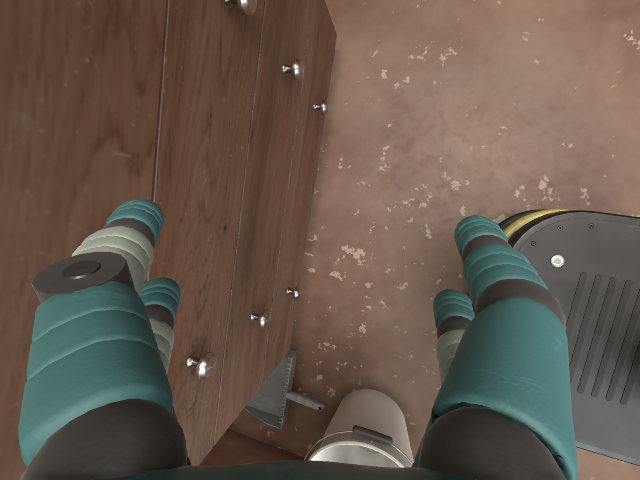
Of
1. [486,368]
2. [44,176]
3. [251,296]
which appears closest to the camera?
[486,368]

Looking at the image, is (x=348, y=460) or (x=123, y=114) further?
(x=348, y=460)

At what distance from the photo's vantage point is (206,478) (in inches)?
1.33

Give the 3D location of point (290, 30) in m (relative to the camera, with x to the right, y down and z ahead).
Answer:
(-0.051, -0.359, 0.502)

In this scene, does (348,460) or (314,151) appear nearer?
(314,151)

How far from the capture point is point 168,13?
0.267 m

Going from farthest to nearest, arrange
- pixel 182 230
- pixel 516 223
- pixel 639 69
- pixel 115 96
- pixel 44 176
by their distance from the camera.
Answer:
pixel 639 69 > pixel 516 223 > pixel 182 230 > pixel 115 96 > pixel 44 176

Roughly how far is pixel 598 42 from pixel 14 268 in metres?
1.082

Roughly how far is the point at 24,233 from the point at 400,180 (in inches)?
30.24

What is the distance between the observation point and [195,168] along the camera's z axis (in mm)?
338

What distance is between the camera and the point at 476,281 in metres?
0.084

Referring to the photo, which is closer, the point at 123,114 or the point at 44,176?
the point at 44,176

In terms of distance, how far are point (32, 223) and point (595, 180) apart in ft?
3.283

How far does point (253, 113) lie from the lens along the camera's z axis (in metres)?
0.437

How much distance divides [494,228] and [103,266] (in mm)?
121

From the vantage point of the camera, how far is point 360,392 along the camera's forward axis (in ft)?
2.884

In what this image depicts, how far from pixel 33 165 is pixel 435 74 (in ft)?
2.791

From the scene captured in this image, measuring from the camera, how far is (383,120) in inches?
32.00

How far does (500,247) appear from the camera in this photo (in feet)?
0.296

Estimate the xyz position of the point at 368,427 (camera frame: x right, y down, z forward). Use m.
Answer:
(0.117, 0.451, 0.704)

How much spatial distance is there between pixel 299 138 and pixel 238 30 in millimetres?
276

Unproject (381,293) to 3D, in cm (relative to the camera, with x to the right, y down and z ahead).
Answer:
(18.0, 15.7, 85.9)

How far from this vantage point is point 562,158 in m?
0.715
